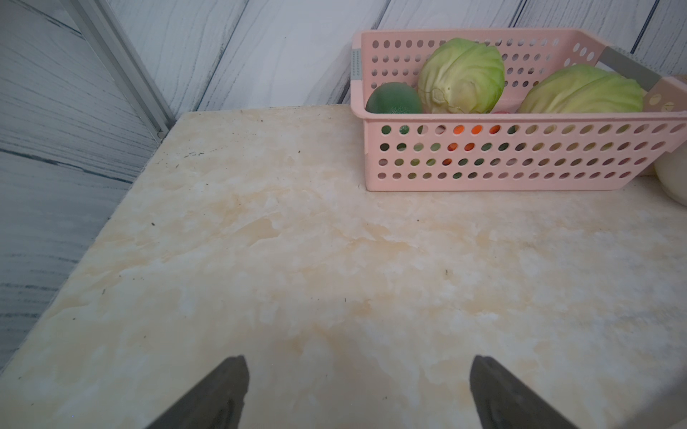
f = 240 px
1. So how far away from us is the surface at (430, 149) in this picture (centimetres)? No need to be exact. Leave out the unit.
21
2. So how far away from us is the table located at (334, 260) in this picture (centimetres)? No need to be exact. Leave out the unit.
21
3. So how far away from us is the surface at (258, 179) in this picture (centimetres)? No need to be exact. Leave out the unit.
27
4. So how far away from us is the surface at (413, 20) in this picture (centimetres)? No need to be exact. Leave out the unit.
31
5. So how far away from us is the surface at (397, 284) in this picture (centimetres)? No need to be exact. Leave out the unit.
19
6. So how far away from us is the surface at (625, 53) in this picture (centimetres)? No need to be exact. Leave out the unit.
24
